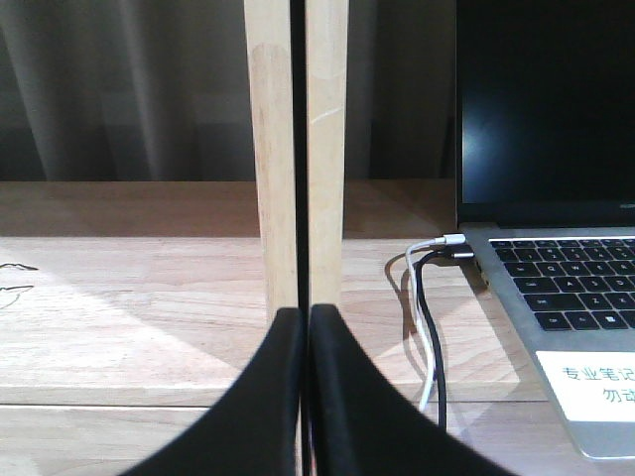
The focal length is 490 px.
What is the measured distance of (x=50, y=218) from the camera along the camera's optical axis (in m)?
0.49

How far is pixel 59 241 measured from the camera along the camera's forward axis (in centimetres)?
45.0

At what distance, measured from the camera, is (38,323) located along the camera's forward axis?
350 millimetres

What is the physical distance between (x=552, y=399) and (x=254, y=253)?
24.6 centimetres

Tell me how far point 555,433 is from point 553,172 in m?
0.23

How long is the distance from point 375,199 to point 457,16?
190mm

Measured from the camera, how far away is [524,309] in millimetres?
341

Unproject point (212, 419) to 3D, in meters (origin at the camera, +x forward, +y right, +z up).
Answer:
(0.071, -0.013, -0.029)

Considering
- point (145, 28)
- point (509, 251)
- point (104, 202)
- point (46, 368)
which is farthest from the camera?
point (145, 28)

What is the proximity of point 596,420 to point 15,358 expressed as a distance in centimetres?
35.1

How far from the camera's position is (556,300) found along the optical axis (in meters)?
0.35

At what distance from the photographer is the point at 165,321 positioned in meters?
0.35

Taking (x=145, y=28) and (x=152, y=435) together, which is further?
(x=145, y=28)

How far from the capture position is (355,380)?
0.270 feet

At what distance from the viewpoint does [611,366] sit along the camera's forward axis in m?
0.30

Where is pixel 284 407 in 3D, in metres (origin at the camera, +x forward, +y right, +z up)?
(0.075, -0.003, -0.029)

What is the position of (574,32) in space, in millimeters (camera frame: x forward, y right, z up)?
(426, 232, 160)

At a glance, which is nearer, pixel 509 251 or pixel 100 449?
pixel 100 449

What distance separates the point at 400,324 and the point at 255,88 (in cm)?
22.7

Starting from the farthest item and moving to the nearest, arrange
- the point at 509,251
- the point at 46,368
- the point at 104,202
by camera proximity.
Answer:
the point at 104,202 → the point at 509,251 → the point at 46,368

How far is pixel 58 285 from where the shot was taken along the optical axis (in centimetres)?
39.0

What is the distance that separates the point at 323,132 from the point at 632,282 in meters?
0.31

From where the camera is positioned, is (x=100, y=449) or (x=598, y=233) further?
(x=598, y=233)
